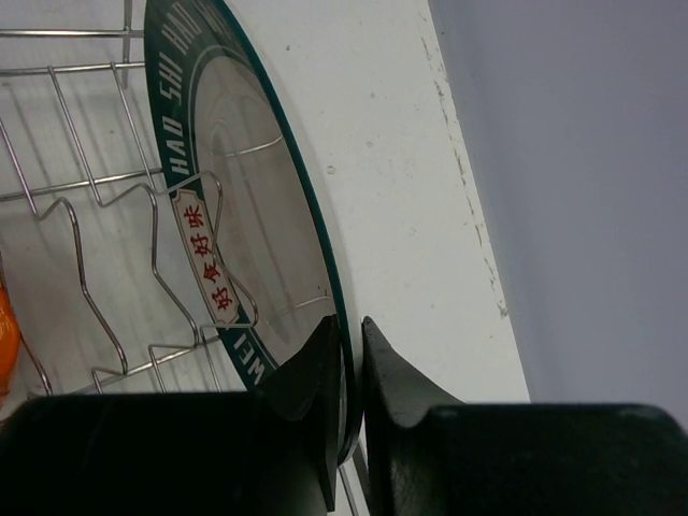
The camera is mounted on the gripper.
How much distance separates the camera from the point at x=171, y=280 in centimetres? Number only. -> 27.1
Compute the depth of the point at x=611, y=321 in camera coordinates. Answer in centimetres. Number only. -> 39.1
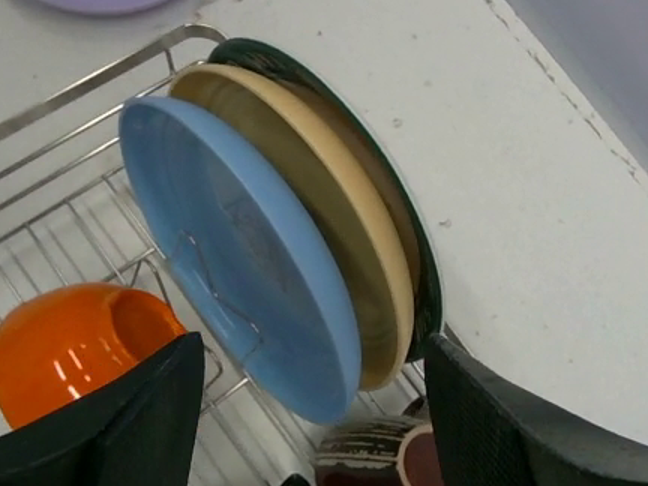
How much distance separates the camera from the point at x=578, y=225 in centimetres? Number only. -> 48.4
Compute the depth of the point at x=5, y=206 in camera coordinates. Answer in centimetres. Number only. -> 40.7
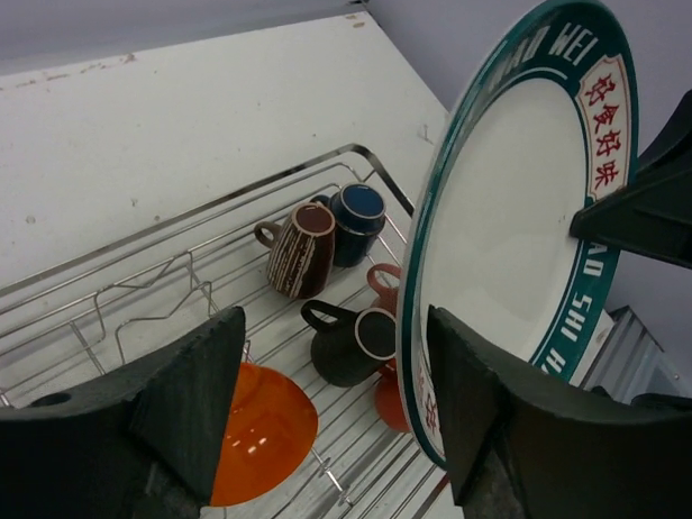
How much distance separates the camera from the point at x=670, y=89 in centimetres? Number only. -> 58.2
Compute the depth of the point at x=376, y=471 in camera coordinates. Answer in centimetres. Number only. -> 44.6
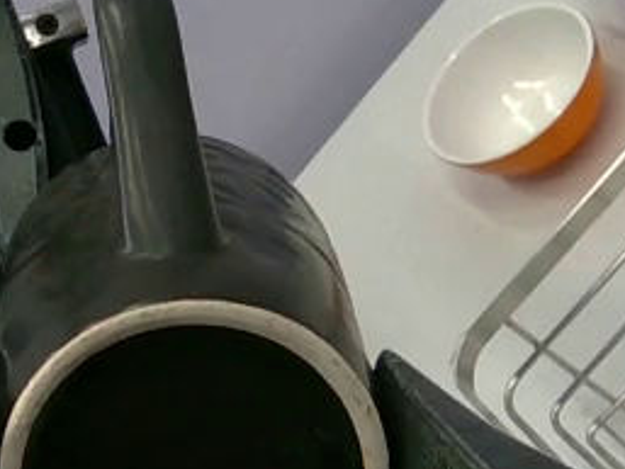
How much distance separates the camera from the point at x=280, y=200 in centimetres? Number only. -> 15.7
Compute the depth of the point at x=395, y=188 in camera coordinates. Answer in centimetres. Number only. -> 70.9
